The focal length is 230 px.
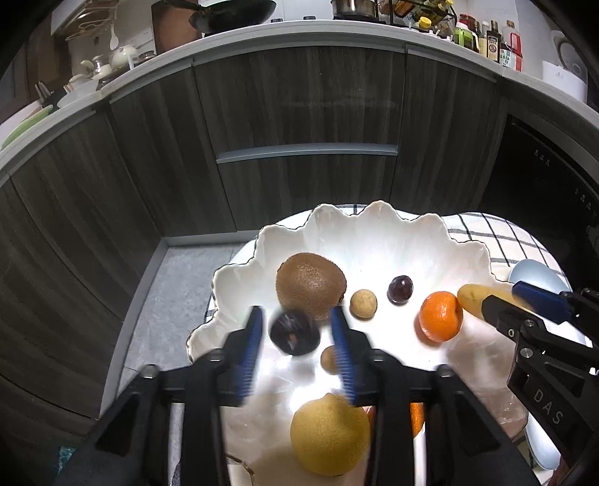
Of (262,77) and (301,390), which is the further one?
(262,77)

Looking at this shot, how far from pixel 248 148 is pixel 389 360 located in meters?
0.722

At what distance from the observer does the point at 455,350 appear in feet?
0.569

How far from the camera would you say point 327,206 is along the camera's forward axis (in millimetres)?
231

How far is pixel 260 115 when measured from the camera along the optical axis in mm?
579

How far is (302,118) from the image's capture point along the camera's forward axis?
0.588m

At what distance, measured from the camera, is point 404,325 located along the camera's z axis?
8.03 inches

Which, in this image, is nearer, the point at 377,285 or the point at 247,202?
the point at 377,285

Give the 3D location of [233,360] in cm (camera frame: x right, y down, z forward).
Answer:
(-2.3, 3.9, 7.6)

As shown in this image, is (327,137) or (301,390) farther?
(327,137)

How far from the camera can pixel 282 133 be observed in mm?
625

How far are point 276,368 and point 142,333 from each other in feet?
2.731

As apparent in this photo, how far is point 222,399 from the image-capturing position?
2.38 inches

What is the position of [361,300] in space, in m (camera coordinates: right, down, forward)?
(0.059, 0.042, 0.202)

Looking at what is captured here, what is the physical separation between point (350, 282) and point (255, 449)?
185mm

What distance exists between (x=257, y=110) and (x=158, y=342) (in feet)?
2.821

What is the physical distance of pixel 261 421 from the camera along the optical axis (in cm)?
13.6

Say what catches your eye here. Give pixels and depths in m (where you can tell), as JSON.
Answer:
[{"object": "white scalloped bowl", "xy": [393, 239], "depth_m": 0.239}, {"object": "lemon", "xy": [330, 433], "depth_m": 0.103}, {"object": "kiwi", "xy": [310, 286], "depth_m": 0.187}, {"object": "dark grape", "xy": [400, 289], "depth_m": 0.209}, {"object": "pale blue plate", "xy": [535, 274]}, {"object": "dark purple fruit", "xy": [295, 333], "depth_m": 0.109}]
